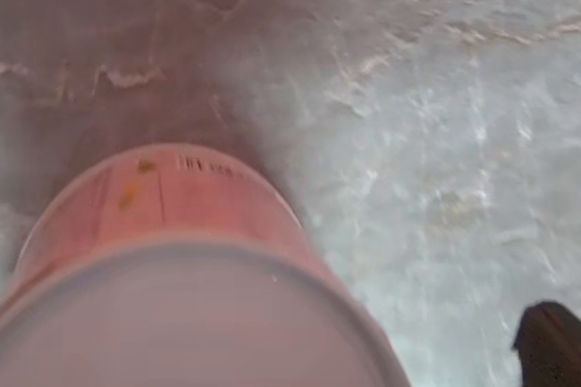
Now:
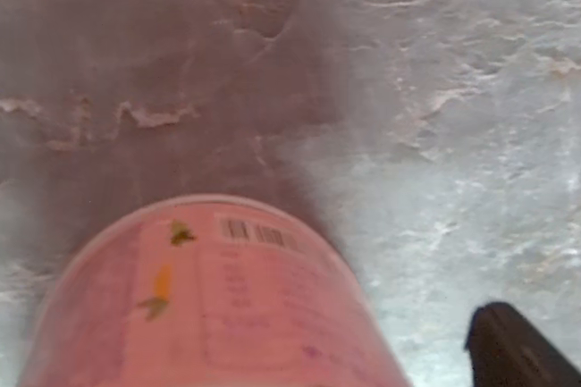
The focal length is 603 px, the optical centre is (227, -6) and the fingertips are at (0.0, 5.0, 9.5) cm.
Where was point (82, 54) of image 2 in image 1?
[65, 23]
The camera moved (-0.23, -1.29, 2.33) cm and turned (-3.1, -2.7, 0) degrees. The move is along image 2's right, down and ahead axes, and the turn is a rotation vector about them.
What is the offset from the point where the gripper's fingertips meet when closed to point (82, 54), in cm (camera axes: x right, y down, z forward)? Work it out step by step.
Match in image 1: (65, 23)
Lens distortion: small
With the camera's turn undone = (65, 23) rotated by (3.1, 2.7, 0) degrees = (95, -10)
Parallax in y = -10 - 54 = -64 px
Pixels from centre = -10 - (-6) = -4 px
Depth = (focal length * move down - pixels from centre * move ahead) / parallax = (603 * (-1.29) - (-4) * 2.33) / (-64) = (-777.87 - (-9.32)) / (-64) = -768.55 / (-64) = 12.0 cm
Right of the camera = (x - centre x) * depth / focal length = (82 - 227) * 12.0 / 603 = -2.9 cm
Down from the camera = (y - centre y) * depth / focal length = (54 - (-6)) * 12.0 / 603 = 1.2 cm
Offset = (right, down, depth) - fingertips = (-2.9, 1.2, 12.0) - (0.0, 5.0, 9.5) = (-2.9, -3.8, 2.5) cm
Between the fingers? no
